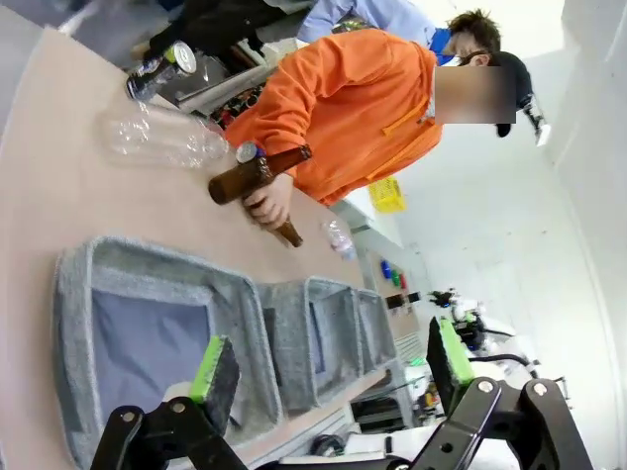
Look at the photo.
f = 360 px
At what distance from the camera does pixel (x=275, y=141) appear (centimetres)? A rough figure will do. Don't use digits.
Seventy-three centimetres.

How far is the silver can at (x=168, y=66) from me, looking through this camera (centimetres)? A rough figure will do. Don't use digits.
Forty-five centimetres.

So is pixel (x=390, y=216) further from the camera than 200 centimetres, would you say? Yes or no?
Yes.

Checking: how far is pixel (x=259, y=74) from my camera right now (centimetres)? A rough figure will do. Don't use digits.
Two hundred sixteen centimetres.

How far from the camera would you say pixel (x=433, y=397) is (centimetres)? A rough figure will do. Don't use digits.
Two hundred twenty-one centimetres.

